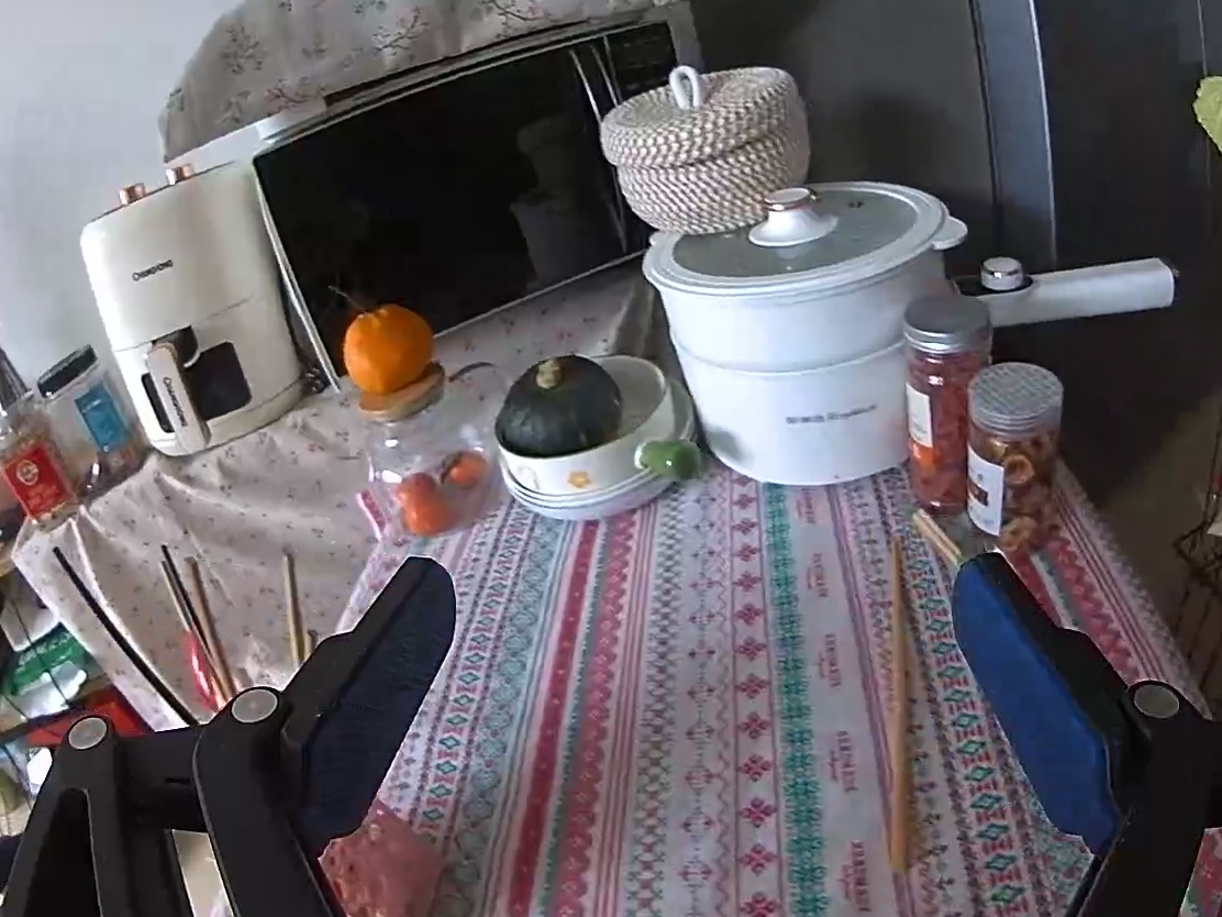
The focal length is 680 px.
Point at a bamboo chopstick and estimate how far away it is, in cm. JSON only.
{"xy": [900, 669], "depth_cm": 35.4}
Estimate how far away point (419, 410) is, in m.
0.534
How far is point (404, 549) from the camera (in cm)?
54.7
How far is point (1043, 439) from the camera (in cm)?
36.4
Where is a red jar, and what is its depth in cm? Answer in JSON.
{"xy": [943, 326], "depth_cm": 39.9}
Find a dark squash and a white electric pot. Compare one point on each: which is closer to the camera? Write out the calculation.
Dark squash: pixel (565, 405), depth ≈ 52.0 cm
White electric pot: pixel (785, 316), depth ≈ 43.0 cm
Depths: 43.0 < 52.0
Answer: white electric pot
